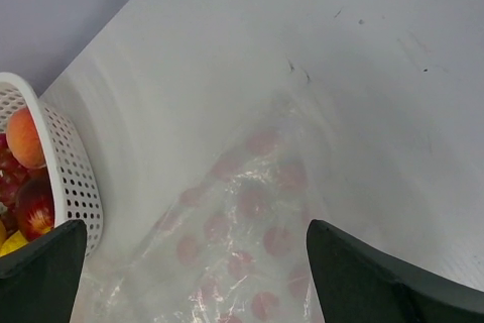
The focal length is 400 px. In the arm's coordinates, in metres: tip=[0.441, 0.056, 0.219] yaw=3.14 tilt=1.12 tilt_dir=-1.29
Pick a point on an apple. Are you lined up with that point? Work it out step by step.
Apple: pixel (35, 202)
Going straight down, the gripper lands at: (325, 238)
Gap right in the picture ≈ -0.257 m
Gap up in the picture ≈ 0.040 m
Picture right, in the arm's axes = (cos(yaw), sin(yaw)) = (cos(3.14), sin(3.14)) = (-1.000, 0.002)
Picture up, in the arm's axes = (-sin(yaw), cos(yaw)) = (-0.002, -1.000)
Move = gap right × picture right + gap up × picture up = -0.257 × (-1.000, 0.002) + 0.040 × (-0.002, -1.000) = (0.257, -0.041) m
Target = tip + move = (0.441, 0.056) + (0.257, -0.041) = (0.698, 0.015) m
Distance to move = √(0.257² + (-0.041)²) = 0.260 m
Lined up (within 0.02 m)? 0.260 ≥ 0.02, so no
